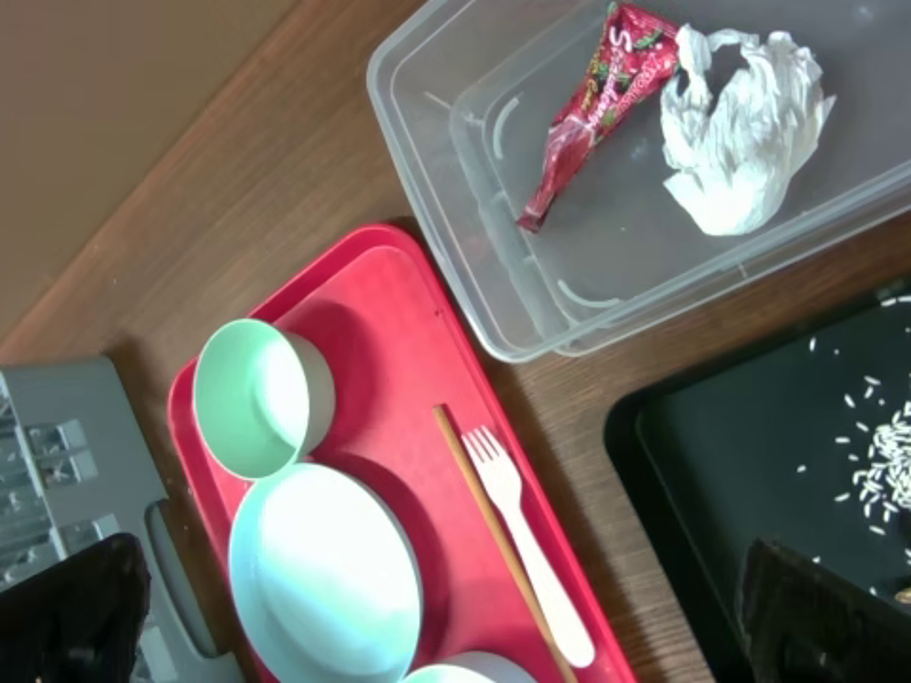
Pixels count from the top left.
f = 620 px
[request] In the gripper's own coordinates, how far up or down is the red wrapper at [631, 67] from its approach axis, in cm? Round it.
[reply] 7 up
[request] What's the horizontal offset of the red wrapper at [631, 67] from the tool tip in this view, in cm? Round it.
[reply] 10 right
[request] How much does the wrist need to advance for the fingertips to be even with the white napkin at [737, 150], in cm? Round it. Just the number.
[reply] 24
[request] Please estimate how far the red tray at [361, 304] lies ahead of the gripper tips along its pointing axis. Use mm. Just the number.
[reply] 355
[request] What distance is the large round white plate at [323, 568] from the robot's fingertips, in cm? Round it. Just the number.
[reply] 42
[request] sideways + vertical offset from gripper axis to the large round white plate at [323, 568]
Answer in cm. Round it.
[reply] 9 left, then 29 down
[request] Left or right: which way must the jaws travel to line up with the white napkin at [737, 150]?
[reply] right
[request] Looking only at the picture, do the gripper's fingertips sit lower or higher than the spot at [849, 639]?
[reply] higher
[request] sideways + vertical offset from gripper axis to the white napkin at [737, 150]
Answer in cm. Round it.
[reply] 14 right, then 3 up
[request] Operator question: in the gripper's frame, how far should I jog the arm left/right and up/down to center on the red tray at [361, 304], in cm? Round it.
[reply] 6 left, then 9 down
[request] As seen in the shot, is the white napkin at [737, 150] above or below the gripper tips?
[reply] above
